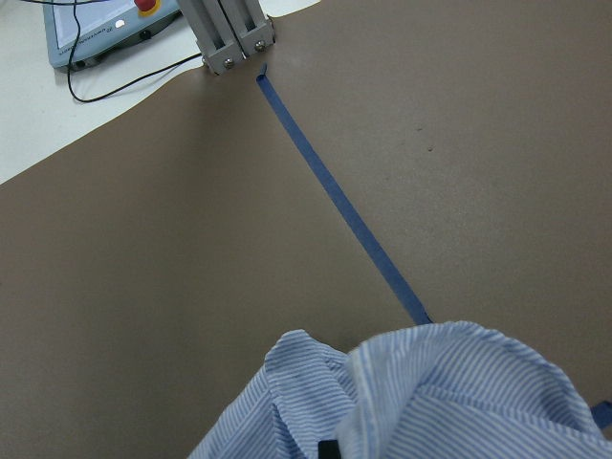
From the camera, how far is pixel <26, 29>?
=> Around 0.789 m.
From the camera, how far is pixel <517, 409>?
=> Around 0.207 m.
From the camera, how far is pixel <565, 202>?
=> Around 0.270 m.
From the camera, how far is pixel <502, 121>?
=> Around 0.311 m.
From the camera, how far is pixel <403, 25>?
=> Around 0.384 m.
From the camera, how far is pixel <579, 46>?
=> Around 0.324 m.
